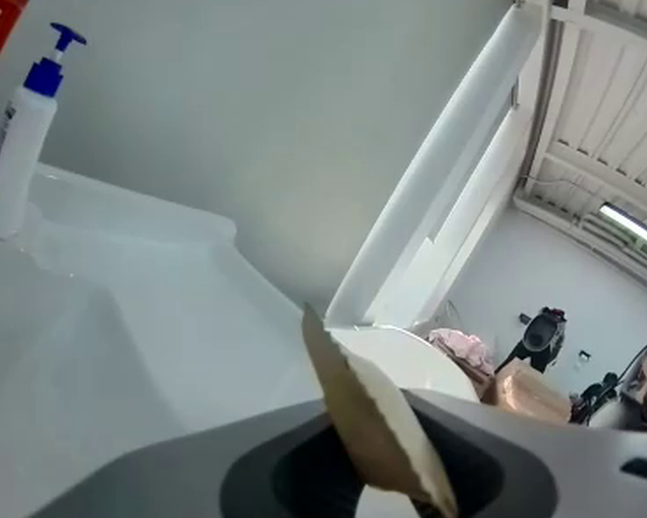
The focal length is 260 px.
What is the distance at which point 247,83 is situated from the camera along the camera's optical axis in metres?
0.467

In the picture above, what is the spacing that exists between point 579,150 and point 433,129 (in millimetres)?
2452

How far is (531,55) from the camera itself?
45.85 inches

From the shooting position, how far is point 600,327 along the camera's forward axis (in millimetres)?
2615

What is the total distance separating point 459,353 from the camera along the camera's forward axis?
5.159ft

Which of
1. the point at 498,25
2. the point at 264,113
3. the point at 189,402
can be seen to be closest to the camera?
the point at 189,402

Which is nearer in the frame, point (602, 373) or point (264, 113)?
point (264, 113)

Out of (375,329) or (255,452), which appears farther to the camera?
(375,329)

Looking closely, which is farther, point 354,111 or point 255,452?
point 354,111

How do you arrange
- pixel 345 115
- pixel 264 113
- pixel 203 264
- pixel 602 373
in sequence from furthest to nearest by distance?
pixel 602 373 → pixel 345 115 → pixel 264 113 → pixel 203 264

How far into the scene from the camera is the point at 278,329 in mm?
337

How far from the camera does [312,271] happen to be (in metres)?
0.994

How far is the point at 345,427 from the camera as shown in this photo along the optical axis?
0.259 feet

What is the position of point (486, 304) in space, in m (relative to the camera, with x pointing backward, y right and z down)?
(-3.403, 2.373, 0.694)

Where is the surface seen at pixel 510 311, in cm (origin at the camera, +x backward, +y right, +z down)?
(-324.4, 272.2, 80.2)

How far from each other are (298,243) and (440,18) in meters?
0.948

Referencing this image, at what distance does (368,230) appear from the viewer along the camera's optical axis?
3.824ft

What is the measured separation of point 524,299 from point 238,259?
4.153 metres

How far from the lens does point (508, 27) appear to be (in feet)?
3.006

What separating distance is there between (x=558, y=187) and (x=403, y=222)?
332.4 cm

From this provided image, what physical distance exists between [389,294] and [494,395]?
1218 mm

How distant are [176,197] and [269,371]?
403mm

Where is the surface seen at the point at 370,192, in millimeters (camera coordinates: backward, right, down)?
(-1000, 175, -261)
